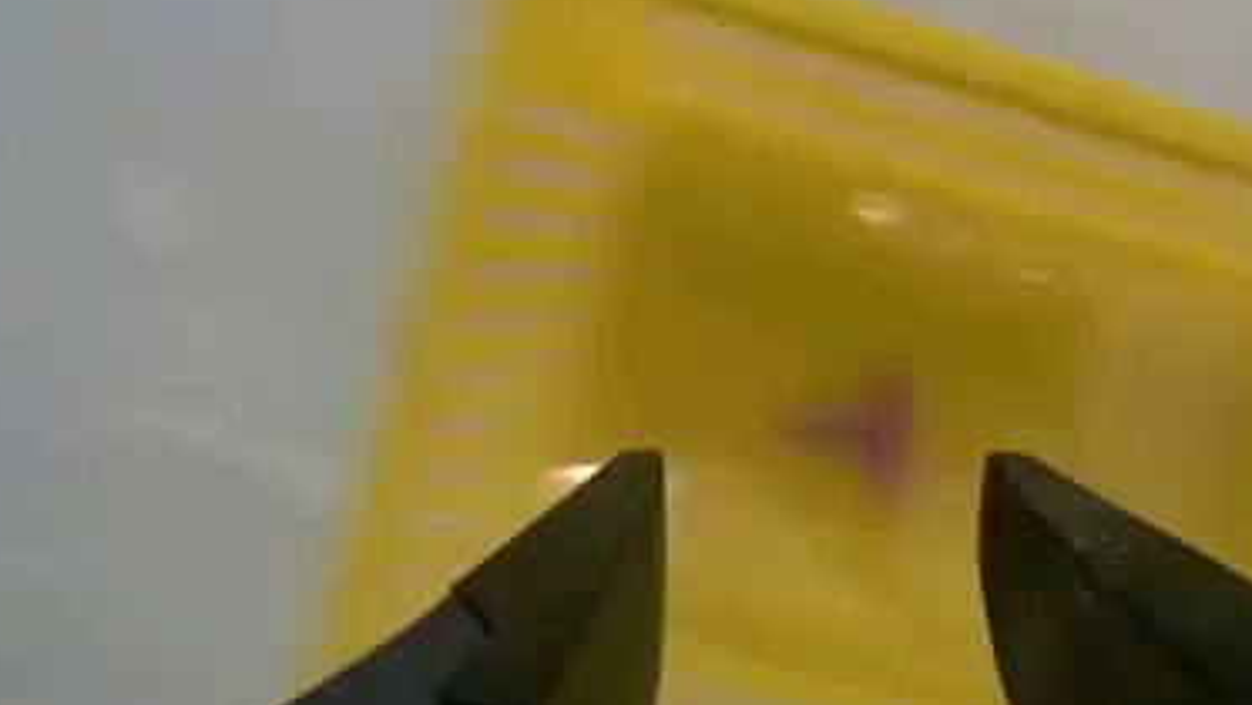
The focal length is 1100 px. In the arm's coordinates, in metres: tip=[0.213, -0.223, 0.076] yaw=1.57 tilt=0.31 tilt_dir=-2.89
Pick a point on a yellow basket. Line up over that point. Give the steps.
Yellow basket: at (844, 250)
Spot straight below the gripper: (846, 416)
Error right in the picture ≈ -0.001 m
Error up in the picture ≈ 0.028 m
Picture right, in the arm's axes = (cos(yaw), sin(yaw)) = (cos(1.57), sin(1.57)) = (0.001, 1.000)
Picture up, in the arm's axes = (-sin(yaw), cos(yaw)) = (-1.000, 0.001)
Move = error right × picture right + error up × picture up = -0.001 × (0.001, 1.000) + 0.028 × (-1.000, 0.001) = (-0.028, -0.001) m
Goal = tip + move = (0.213, -0.223) + (-0.028, -0.001) = (0.185, -0.224) m
Distance to move = √((-0.028)² + (-0.001)²) = 0.028 m
Lined up already (within 0.02 m)? 0.028 ≥ 0.02, so no
